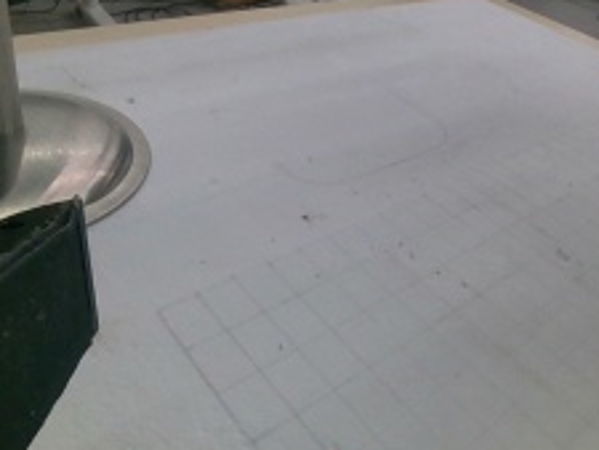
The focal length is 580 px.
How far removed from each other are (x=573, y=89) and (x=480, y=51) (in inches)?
3.77

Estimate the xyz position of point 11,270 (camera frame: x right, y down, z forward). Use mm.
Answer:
(-34, 5, 68)

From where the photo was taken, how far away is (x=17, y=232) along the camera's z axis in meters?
0.075

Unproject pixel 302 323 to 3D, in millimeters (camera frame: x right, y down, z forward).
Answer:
(1, 43, 258)

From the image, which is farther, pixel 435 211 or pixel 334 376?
pixel 435 211

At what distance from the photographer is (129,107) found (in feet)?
1.234

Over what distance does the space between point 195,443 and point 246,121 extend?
23.2 cm

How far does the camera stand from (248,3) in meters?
2.335

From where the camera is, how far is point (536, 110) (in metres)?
0.475

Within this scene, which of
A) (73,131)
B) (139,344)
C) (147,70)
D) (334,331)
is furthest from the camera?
(147,70)

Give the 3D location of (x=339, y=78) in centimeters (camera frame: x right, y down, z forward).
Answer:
(3.3, -11.9, 46.3)

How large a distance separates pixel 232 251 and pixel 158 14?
2.033 meters

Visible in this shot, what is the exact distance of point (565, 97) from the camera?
51.0 centimetres

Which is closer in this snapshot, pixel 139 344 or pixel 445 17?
pixel 139 344

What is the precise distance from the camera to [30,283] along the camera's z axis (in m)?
0.072

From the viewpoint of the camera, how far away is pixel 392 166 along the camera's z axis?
37.0cm

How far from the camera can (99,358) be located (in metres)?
0.228

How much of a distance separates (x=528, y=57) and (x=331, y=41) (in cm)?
21.0

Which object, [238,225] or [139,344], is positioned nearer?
[139,344]

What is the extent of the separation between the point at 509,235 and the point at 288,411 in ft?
0.583

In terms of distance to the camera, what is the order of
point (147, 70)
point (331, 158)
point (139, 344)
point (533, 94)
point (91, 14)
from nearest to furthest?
point (139, 344) → point (331, 158) → point (147, 70) → point (533, 94) → point (91, 14)

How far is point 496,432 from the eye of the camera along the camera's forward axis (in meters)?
0.229

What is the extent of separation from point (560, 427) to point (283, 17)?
17.44 inches
